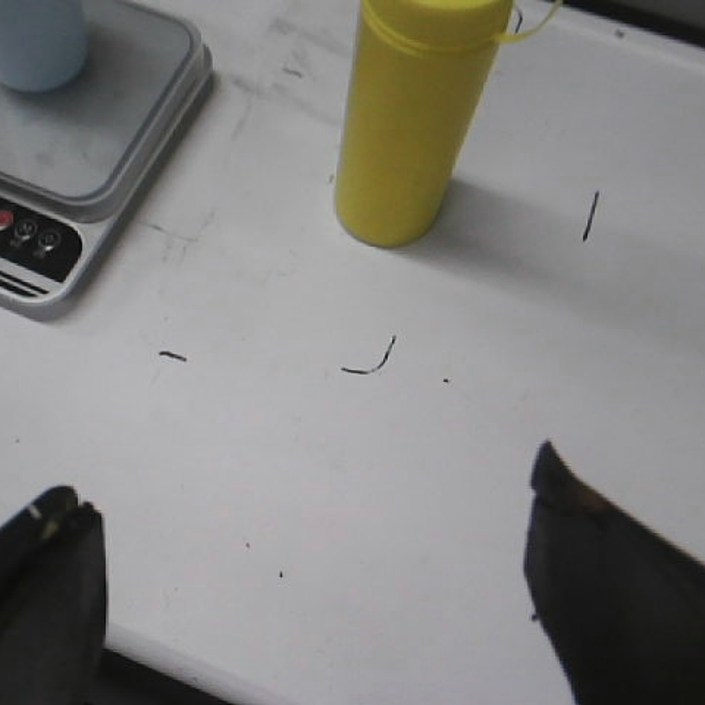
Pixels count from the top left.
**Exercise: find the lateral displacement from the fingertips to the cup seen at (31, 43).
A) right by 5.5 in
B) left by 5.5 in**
B

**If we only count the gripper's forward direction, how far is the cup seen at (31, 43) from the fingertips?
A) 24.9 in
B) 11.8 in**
B

